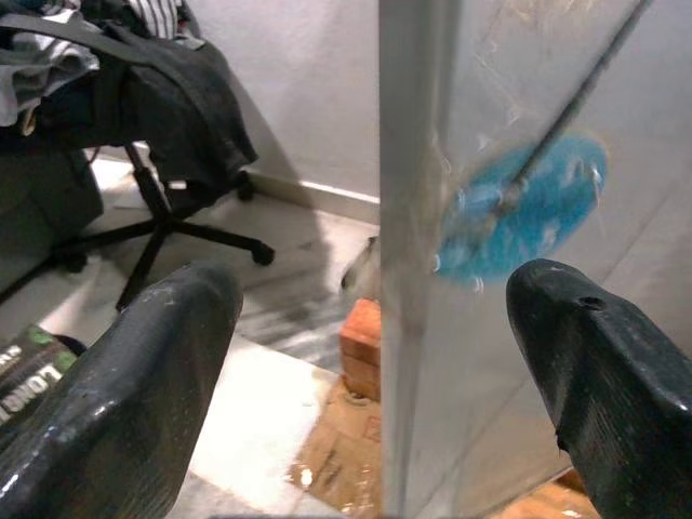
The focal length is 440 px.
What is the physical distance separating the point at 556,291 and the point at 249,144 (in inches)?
35.35

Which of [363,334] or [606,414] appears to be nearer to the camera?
[606,414]

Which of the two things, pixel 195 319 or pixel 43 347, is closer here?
pixel 195 319

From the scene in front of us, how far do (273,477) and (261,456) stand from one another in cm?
4.6

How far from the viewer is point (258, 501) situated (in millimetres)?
789

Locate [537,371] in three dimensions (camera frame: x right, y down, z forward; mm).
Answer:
(37, 23, 89)

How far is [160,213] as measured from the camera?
3.861ft

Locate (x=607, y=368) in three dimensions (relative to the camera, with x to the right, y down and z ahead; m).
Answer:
(0.038, 0.017, 0.066)

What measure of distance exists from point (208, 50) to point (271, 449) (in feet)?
2.907

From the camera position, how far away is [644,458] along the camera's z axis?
0.198ft

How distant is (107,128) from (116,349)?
35.23 inches

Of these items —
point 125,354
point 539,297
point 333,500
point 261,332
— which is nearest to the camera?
point 125,354

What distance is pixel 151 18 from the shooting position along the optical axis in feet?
2.858

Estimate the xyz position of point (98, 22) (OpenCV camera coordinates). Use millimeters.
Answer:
(-457, -424, 791)

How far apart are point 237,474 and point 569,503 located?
59.3 centimetres

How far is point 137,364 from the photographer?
6.0 cm

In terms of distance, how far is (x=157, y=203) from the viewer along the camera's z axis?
1.160 metres

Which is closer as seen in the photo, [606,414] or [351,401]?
[606,414]

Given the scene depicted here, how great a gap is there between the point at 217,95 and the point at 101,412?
87.6 centimetres

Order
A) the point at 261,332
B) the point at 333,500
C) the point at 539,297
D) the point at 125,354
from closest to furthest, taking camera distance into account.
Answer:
the point at 125,354 < the point at 539,297 < the point at 333,500 < the point at 261,332

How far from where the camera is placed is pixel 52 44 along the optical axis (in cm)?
72.7

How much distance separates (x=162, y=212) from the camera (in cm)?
117.8

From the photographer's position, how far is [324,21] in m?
0.973
